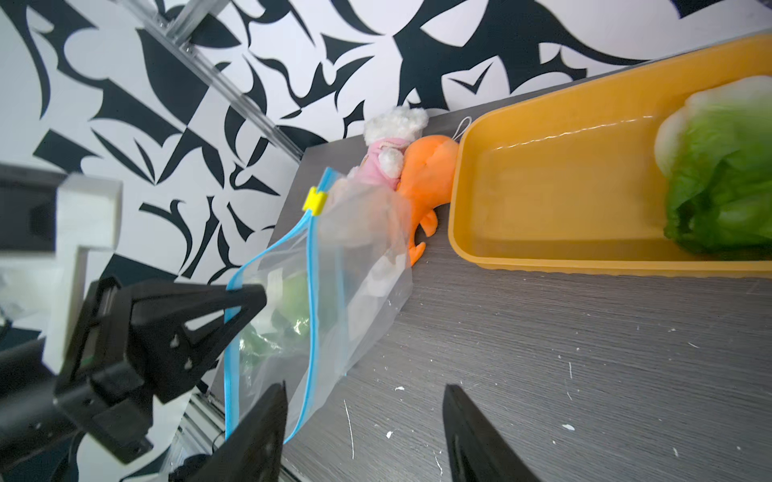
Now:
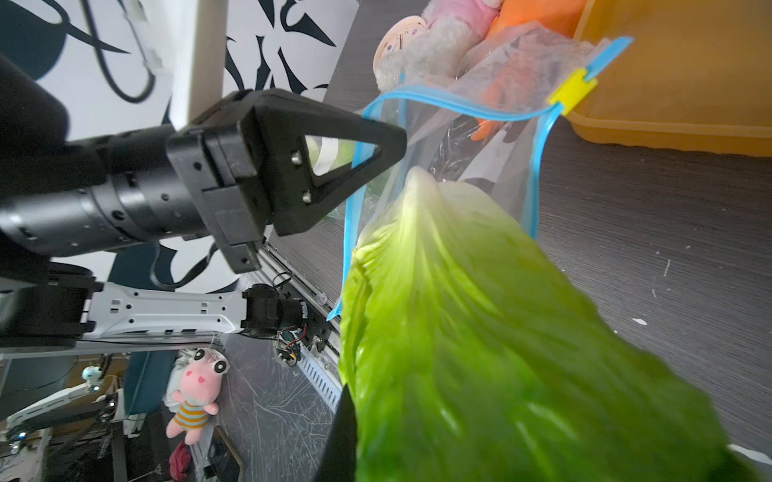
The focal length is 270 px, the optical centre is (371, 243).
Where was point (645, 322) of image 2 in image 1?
[573, 427]
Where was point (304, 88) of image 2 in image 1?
[252, 231]
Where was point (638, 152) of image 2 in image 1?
[520, 273]
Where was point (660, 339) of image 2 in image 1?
[589, 443]
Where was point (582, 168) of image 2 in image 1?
[486, 289]
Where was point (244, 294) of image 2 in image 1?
[171, 476]
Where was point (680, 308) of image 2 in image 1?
[591, 407]
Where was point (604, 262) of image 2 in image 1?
[524, 371]
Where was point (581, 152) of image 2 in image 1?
[482, 275]
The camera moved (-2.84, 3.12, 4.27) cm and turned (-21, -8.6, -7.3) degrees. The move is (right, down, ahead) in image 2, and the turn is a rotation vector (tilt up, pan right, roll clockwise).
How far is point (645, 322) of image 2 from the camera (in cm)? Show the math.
Same point in image 1: (573, 427)
Lens distortion: small, but non-square pixels can throw off triangulation
Depth ≈ 27.1 cm
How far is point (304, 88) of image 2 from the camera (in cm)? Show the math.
Same point in image 1: (252, 231)
Lens distortion: small, but non-square pixels can throw off triangulation
Depth ≈ 74.1 cm
